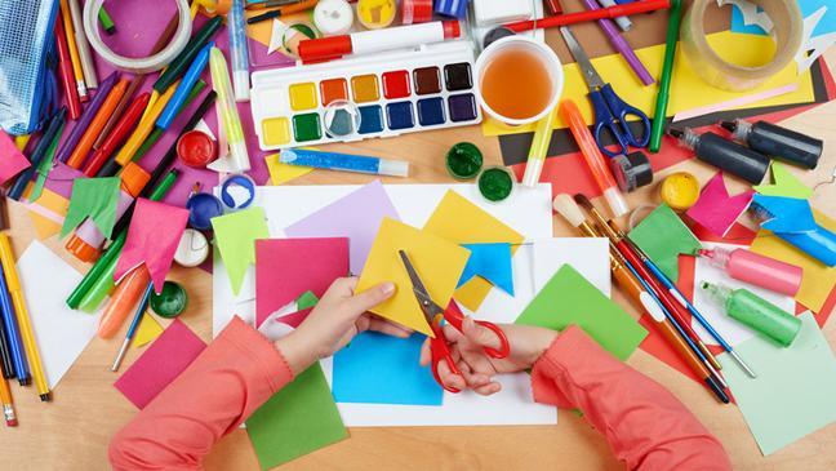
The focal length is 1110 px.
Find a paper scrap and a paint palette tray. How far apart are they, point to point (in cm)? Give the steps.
Paper scrap: pixel (53, 310), depth ≈ 98.3 cm
Paint palette tray: pixel (372, 94), depth ≈ 98.7 cm
Difference across the image ≈ 34.2 cm
Depth difference = 98.7 − 98.3 = 0.4 cm
Total distance = √(difference across the image² + depth difference²) = √(34.2² + 0.4²) = 34.2 cm
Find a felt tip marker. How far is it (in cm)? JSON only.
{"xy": [377, 40], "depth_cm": 97.9}
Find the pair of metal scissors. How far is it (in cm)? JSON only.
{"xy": [450, 319], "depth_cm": 93.3}
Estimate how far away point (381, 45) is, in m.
0.982
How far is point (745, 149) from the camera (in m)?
0.975
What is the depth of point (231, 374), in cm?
92.9
